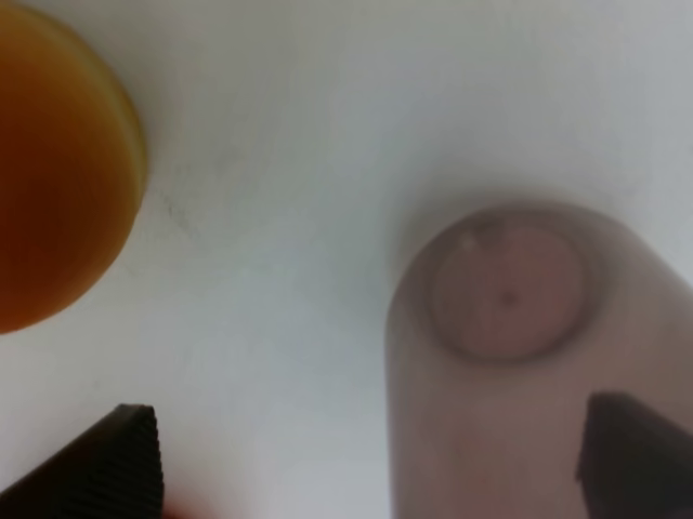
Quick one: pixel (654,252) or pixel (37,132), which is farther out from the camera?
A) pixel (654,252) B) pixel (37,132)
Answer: A
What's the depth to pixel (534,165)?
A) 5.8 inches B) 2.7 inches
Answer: A
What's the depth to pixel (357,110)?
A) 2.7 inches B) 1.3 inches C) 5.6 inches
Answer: C
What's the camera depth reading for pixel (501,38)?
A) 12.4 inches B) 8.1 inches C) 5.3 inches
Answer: C
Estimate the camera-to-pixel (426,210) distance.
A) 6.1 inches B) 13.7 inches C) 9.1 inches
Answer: A
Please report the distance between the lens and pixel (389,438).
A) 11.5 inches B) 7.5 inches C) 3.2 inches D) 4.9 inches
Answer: B
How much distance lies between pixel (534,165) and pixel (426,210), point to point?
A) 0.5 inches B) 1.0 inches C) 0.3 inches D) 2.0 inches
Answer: B
